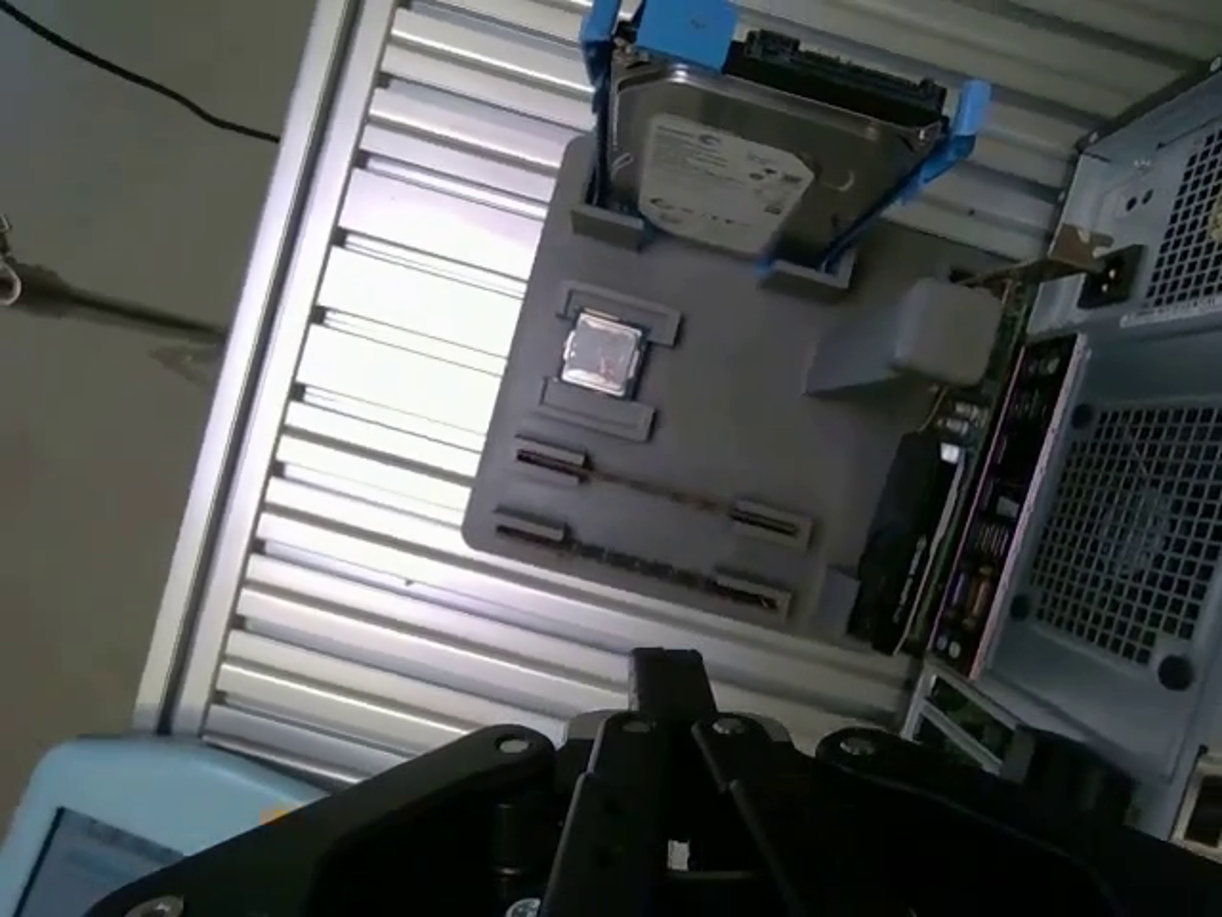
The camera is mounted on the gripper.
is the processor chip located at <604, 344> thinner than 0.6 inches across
No
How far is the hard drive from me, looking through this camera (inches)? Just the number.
10.0
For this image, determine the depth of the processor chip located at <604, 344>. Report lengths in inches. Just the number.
13.9
